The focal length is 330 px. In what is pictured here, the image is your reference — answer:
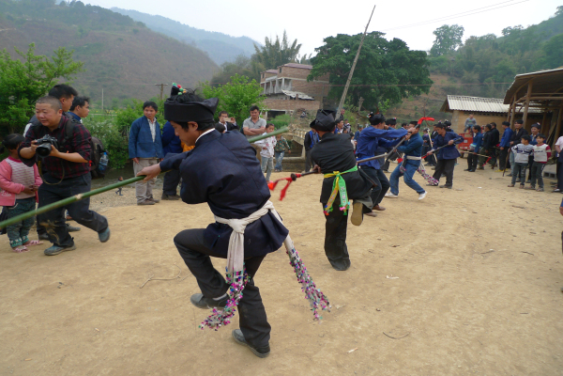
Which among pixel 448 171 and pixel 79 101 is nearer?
pixel 79 101

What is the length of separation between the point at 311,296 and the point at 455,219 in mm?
5085

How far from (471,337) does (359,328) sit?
948 millimetres

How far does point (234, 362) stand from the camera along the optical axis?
2.51m

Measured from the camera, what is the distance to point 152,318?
118 inches

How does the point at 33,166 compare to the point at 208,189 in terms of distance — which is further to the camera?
the point at 33,166

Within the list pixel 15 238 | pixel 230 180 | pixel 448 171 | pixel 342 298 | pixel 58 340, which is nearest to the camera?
pixel 230 180

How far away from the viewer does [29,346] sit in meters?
2.57

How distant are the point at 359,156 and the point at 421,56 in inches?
1545

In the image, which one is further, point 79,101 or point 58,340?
point 79,101

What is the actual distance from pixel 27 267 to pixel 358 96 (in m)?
39.3

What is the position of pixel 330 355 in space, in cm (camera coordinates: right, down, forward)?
(39, 132, 261)

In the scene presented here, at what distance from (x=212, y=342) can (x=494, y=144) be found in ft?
48.7

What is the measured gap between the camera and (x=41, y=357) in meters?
2.46

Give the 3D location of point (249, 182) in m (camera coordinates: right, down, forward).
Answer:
(-0.22, -0.03, 2.22)

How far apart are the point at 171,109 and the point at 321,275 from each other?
267 centimetres

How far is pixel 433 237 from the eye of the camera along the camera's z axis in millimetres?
5516

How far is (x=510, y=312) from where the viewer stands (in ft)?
10.8

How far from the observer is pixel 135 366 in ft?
7.91

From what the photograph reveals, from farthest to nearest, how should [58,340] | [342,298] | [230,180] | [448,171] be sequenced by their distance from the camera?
[448,171] → [342,298] → [58,340] → [230,180]

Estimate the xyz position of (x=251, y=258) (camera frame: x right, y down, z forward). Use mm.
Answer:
(-219, 518, 2467)

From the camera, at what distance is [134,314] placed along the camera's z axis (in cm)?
303

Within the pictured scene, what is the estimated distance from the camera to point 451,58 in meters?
70.4
